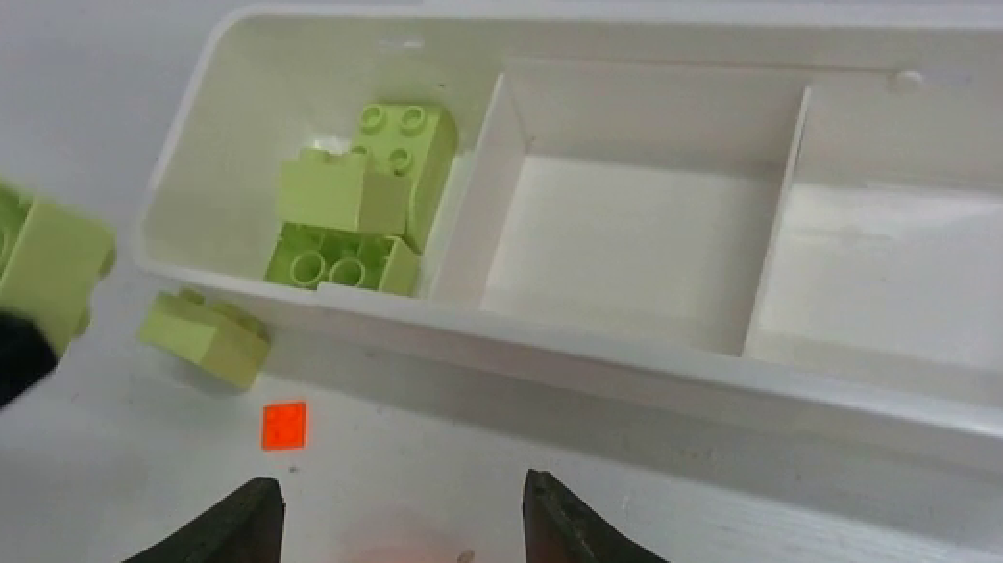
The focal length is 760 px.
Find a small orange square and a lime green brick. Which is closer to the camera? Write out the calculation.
Small orange square: pixel (281, 417), depth ≈ 27.3 cm
Lime green brick: pixel (29, 258), depth ≈ 15.8 cm
Depths: 15.8 < 27.3
Answer: lime green brick
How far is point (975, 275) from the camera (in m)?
0.206
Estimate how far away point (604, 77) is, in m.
0.220
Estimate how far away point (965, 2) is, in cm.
23.0
